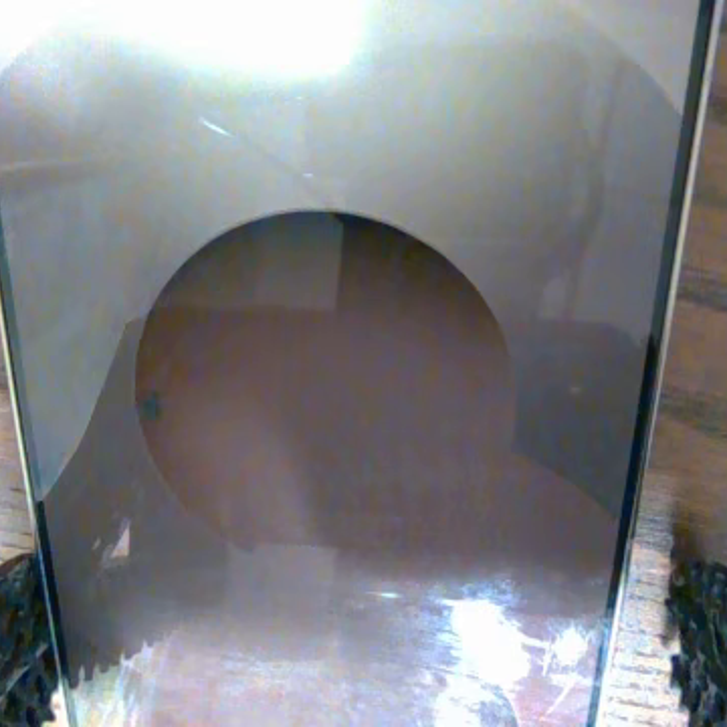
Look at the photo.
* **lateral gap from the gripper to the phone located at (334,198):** Left 0.5 centimeters.
